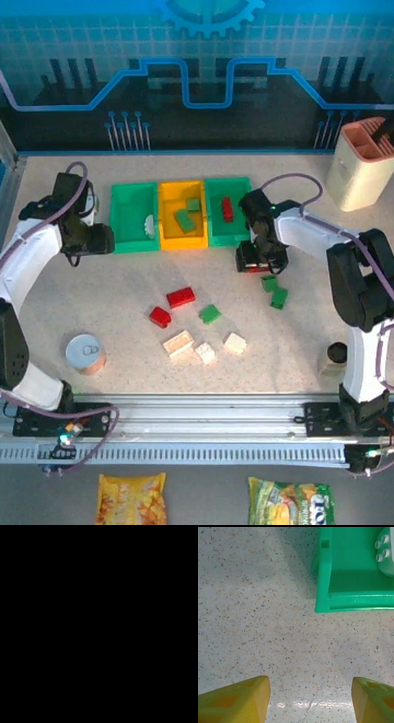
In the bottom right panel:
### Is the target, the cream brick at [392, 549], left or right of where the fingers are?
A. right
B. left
A. right

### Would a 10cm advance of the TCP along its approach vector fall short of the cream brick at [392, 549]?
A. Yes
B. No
A. Yes

